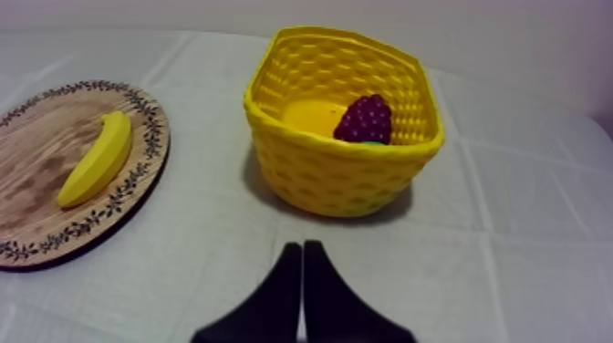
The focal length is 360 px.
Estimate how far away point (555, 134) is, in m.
0.547
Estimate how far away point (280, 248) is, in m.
0.308
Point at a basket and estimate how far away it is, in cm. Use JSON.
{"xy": [347, 173], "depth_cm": 27.9}
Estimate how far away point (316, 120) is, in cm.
44.3
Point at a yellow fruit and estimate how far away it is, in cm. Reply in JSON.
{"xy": [99, 164], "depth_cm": 30.2}
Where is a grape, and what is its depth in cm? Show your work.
Position in the image: (365, 119)
Opposite edges: (342, 116), (390, 120)
Size in the image = √((390 - 342)² + (120 - 116)²) = 48 px
Physical size ≈ 5.5 cm
Depth = focal length · physical size / size in the image = 360 · 5.5 / 48 = 41.2 cm
